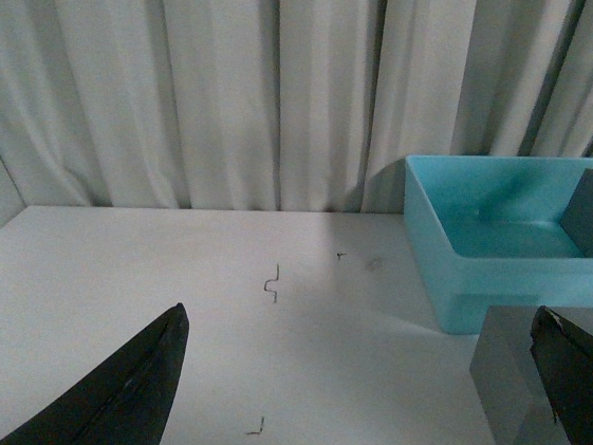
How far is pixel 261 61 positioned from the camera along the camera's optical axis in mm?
508

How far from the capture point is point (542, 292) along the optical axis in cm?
38.4

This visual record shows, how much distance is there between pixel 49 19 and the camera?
1.650ft

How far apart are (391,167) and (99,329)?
406 mm

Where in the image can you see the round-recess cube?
[529, 385]

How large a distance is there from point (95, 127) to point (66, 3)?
0.146 metres

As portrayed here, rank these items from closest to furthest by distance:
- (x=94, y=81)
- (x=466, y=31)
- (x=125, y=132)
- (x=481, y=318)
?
(x=481, y=318)
(x=466, y=31)
(x=94, y=81)
(x=125, y=132)

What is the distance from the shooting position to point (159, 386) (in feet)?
0.282

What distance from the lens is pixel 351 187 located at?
60.7 cm

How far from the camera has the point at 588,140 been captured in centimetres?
55.6

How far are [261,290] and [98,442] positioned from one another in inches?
16.90

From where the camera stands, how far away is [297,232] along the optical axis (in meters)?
0.597

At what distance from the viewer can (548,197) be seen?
1.909 feet

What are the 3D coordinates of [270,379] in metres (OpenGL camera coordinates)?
(-0.024, -0.144, -0.387)

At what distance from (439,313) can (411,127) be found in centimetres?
24.1

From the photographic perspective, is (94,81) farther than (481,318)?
Yes

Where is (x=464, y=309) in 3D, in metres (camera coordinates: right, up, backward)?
(0.163, -0.084, -0.402)

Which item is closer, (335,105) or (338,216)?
(335,105)
